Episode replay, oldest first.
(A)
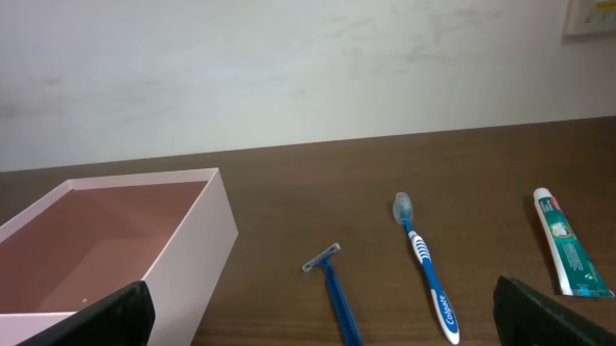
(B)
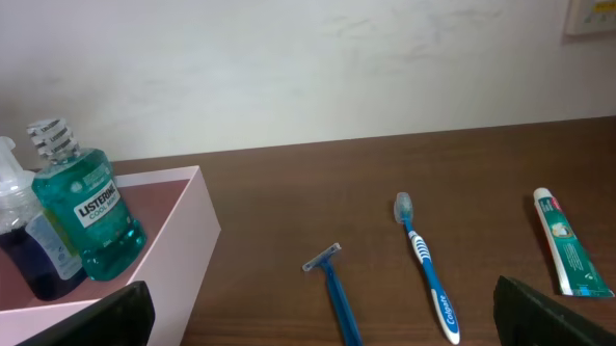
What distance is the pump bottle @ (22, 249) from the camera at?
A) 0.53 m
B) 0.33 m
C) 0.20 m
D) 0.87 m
B
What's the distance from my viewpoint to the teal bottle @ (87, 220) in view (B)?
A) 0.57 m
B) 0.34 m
B
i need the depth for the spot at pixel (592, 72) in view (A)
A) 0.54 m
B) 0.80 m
A
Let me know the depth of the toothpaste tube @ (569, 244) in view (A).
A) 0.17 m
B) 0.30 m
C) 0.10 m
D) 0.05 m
B
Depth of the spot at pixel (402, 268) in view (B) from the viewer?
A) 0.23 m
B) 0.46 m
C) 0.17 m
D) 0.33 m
D
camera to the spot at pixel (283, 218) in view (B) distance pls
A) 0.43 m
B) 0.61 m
A
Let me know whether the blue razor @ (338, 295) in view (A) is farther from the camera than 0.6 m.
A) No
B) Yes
A
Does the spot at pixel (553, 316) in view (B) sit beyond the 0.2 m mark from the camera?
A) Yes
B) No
B
